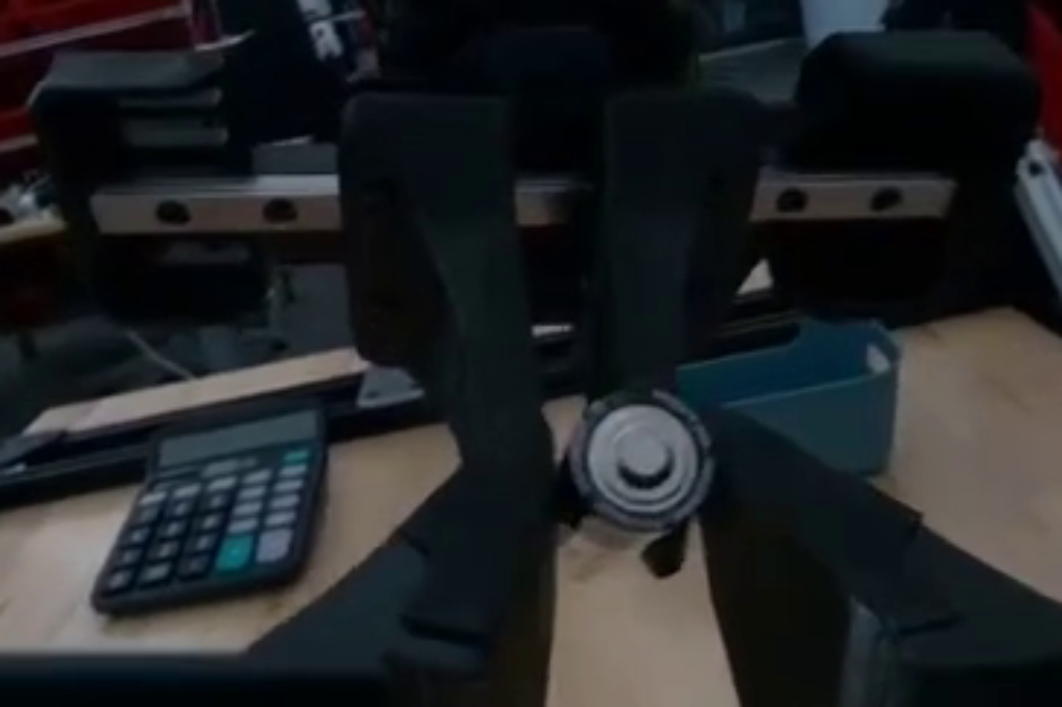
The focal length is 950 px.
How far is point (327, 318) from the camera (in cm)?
320.5
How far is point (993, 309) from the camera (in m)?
0.616
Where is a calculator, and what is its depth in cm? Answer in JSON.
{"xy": [216, 530], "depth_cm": 51.8}
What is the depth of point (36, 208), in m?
2.498
